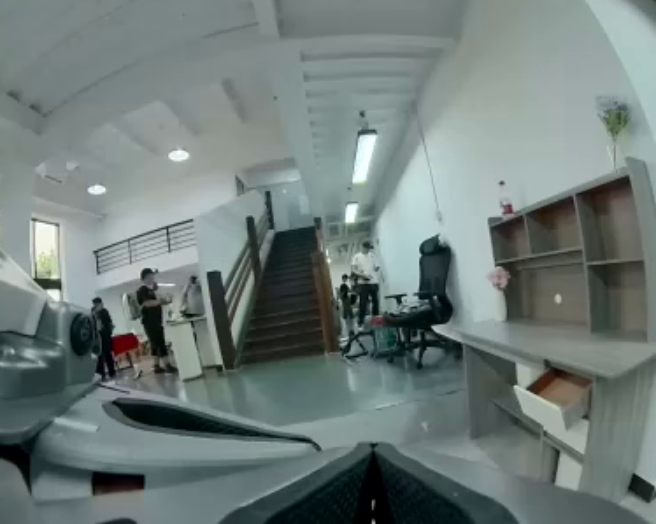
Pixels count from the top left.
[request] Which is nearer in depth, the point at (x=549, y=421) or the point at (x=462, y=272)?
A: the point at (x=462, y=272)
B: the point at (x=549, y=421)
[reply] B
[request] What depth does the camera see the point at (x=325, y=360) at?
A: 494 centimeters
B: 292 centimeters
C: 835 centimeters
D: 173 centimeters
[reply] B
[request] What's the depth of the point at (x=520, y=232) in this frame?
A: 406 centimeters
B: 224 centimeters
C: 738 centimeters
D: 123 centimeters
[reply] D
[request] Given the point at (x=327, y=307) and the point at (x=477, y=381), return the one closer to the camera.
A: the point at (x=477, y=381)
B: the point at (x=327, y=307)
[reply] A
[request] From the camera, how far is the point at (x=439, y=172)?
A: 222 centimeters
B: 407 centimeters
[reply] A
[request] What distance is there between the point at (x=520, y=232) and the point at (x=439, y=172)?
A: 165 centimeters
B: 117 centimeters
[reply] B
